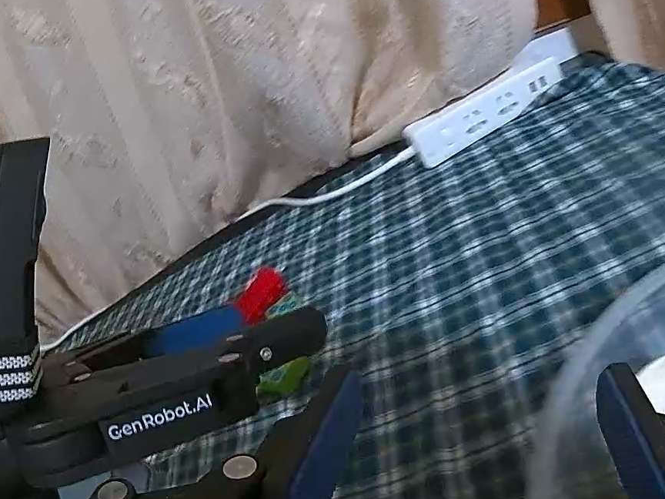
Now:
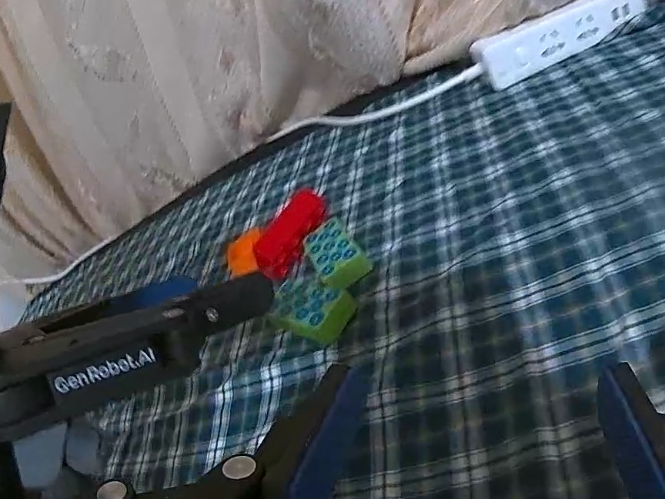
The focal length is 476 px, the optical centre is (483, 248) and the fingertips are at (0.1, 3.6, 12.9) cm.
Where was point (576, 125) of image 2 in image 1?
[490, 198]
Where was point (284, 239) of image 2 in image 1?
[252, 310]
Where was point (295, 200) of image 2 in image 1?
[261, 276]
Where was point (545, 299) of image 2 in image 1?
[450, 350]
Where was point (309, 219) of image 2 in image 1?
[271, 293]
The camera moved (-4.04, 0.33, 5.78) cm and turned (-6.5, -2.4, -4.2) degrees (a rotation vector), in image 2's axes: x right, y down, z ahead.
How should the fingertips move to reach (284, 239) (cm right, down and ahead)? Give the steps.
Match in image 1: (252, 310)
Lens distortion: too large to triangulate
Depth ~ 30.2 cm
Right of the camera ~ -13.5 cm
Down from the camera ~ -0.6 cm
Offset = (right, down, depth) - fingertips = (-13.5, -0.6, 30.2) - (0.1, 3.6, 12.9) = (-13.6, -4.2, 17.3) cm
Is that point where the fingertips would close? no
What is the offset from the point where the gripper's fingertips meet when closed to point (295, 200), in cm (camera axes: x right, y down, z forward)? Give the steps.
Match in image 1: (261, 276)
Lens distortion: too large to triangulate
Depth ~ 32.1 cm
Right of the camera ~ -13.4 cm
Down from the camera ~ -3.4 cm
Offset = (right, down, depth) - fingertips = (-13.4, -3.4, 32.1) - (0.1, 3.6, 12.9) = (-13.5, -7.0, 19.2) cm
Is that point where the fingertips would close? no
